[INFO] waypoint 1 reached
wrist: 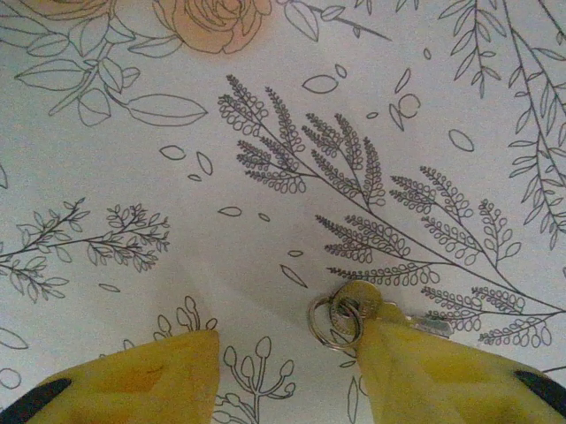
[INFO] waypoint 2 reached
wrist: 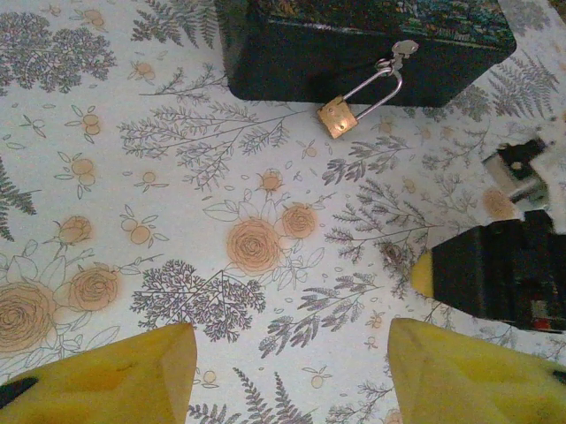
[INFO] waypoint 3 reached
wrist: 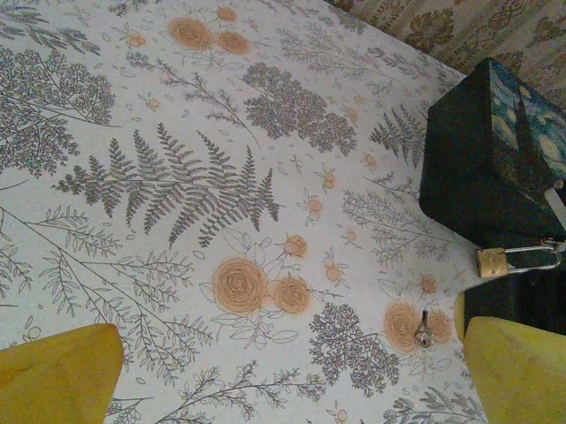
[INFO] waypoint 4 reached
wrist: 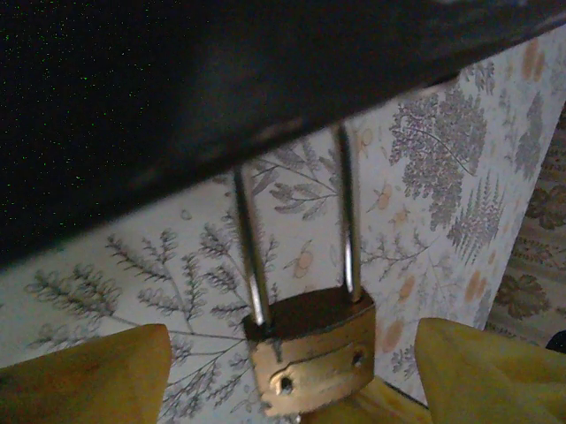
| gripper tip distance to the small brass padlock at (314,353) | 1.1 cm |
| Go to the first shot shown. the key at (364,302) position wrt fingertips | right: 1.9 cm, up: 1.0 cm, forward: 0.3 cm |
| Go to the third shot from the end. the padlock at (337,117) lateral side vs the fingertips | right |
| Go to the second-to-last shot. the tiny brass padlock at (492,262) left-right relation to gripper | right |
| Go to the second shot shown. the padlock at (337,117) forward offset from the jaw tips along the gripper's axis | 22.9 cm |
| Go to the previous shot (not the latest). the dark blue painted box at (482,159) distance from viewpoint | 30.2 cm |
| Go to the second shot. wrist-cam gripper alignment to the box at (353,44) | right: 4.7 cm, up: 7.3 cm |
